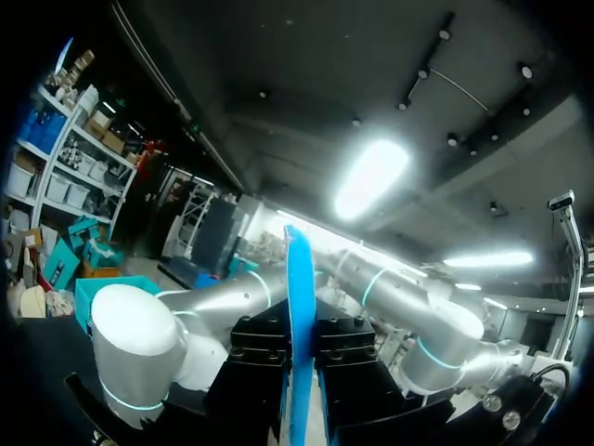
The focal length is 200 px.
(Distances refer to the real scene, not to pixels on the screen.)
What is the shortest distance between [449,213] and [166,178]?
556.9 cm

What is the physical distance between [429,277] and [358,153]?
17.419 feet

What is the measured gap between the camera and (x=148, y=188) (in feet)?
7.004

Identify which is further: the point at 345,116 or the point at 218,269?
the point at 345,116

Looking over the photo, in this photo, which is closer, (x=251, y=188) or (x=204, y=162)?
(x=204, y=162)

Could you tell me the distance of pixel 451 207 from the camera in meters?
2.600

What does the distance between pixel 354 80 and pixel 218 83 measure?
7.259 feet

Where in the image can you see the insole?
[299,317]

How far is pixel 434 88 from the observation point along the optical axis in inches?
48.45

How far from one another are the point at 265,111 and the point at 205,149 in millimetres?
1868

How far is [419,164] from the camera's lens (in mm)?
2390

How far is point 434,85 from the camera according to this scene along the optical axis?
1191 mm

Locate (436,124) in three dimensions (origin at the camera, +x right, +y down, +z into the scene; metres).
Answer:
(1.544, -1.207, 1.641)

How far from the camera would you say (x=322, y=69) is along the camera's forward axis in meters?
1.718

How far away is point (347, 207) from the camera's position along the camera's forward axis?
3.882m

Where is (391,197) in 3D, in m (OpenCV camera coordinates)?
(1.685, -0.611, 3.464)

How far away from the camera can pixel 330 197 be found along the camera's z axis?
4964 mm

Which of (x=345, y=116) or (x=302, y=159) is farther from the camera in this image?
(x=302, y=159)
